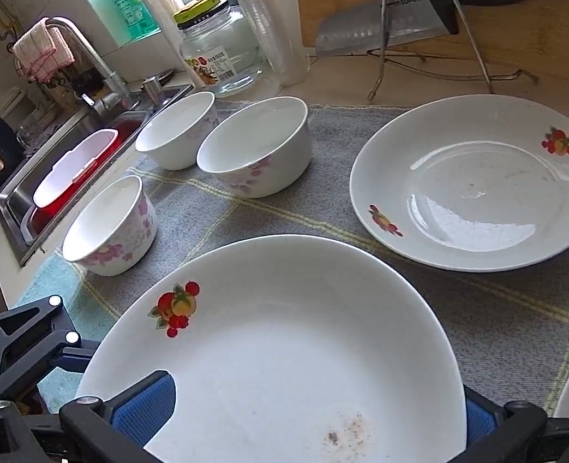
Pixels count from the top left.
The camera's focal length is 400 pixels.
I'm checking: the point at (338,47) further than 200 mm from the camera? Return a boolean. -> true
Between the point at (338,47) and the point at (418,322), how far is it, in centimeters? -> Estimated: 36.9 cm.
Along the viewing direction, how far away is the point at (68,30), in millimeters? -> The point at (68,30) sits about 677 mm away.
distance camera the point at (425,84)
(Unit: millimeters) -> 395 mm.
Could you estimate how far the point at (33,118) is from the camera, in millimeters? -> 1115 mm from the camera.
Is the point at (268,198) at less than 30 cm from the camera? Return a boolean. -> false
